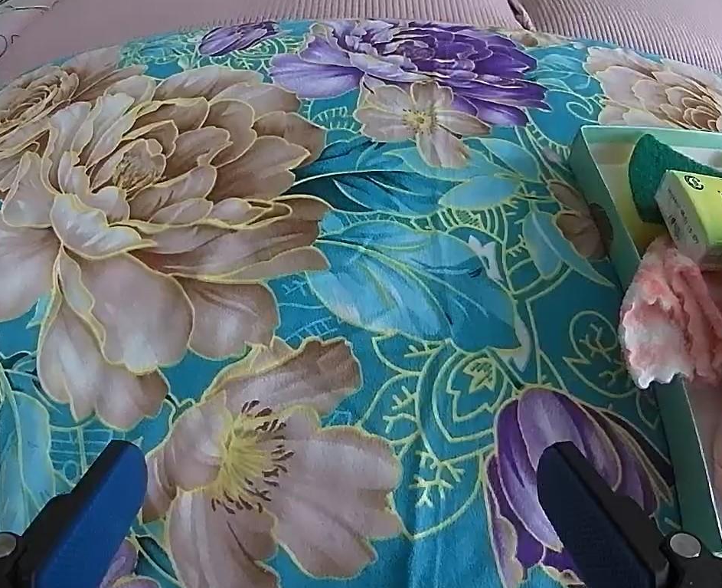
### Could you estimate how far the spot at (517, 510) is from the camera?
0.171 m.

### Is the spot at (553, 385) or the spot at (461, 129) the nearer one?
The spot at (553, 385).

### Between the spot at (320, 286) and the spot at (461, 129), how far is it?
0.145 m.

### Would the spot at (324, 453) be more than 0.25 m from the camera in this shot? Yes or no?
No.

### does the spot at (198, 234) exceed 0.5 m in distance from the camera
Yes or no?
No.

### Say the depth of the spot at (320, 286).
0.228 m.

### Camera distance of the spot at (282, 257)?
0.238 m.

### The spot at (517, 510) from the spot at (553, 385), distance?
0.059 m.

